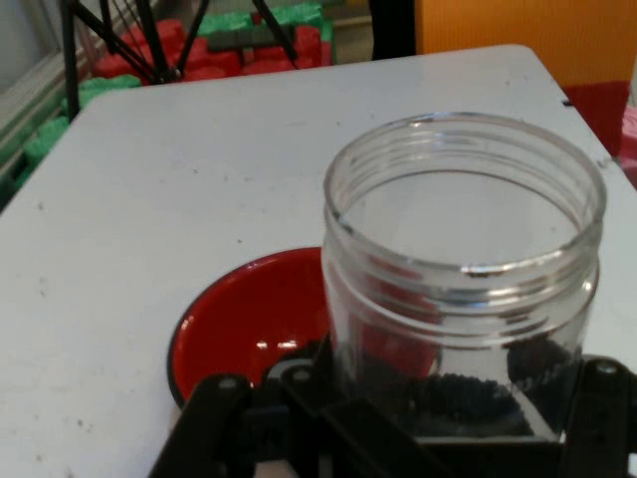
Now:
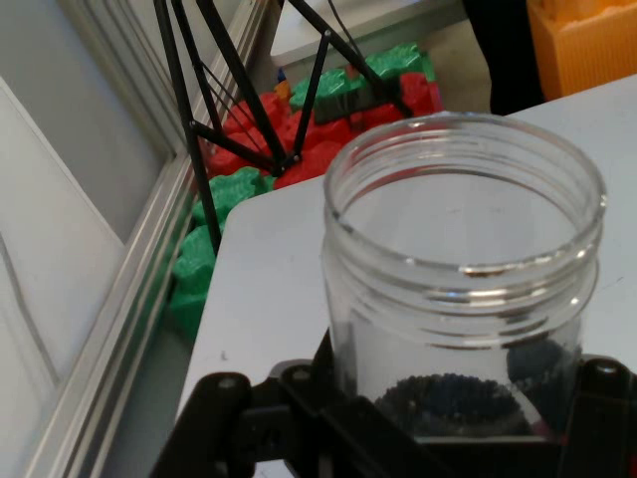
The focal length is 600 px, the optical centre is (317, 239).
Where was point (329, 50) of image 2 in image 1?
out of view
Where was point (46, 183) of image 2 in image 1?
out of view
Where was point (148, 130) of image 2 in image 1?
[35, 19]
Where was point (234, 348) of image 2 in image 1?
[55, 202]
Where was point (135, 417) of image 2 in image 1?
out of view
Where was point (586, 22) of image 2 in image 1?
out of view
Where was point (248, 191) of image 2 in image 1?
hidden
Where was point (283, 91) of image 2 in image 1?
hidden
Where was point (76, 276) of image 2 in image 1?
out of view
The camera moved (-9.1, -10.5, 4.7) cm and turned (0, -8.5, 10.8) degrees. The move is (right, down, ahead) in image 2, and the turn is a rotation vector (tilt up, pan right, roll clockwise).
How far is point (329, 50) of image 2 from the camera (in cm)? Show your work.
Match in image 1: out of view, so can't triangulate
Estimated depth ~ 125.0 cm
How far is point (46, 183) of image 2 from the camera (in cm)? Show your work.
Match in image 1: out of view, so can't triangulate
Estimated depth ~ 78.2 cm
